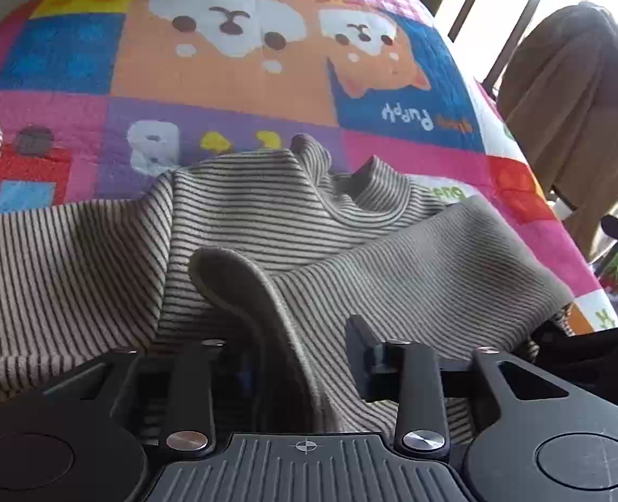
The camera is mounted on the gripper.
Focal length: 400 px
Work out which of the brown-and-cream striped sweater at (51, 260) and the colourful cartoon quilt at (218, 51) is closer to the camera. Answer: brown-and-cream striped sweater
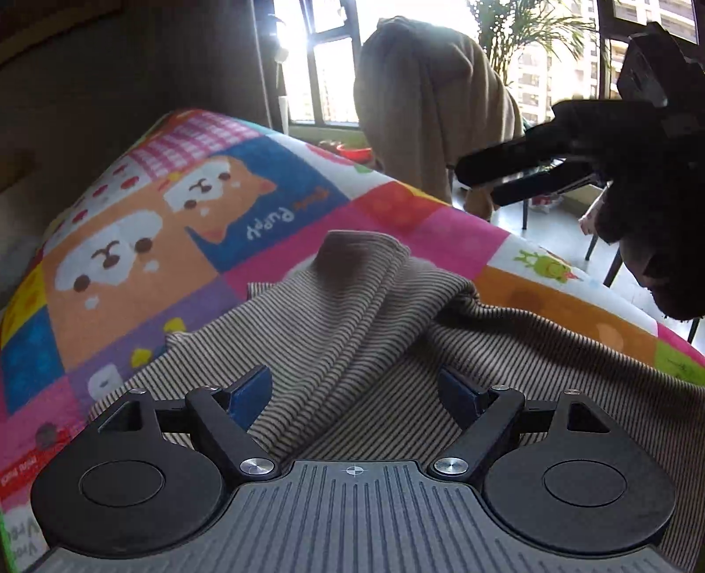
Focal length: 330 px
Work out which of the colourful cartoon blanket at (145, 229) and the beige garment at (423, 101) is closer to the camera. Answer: colourful cartoon blanket
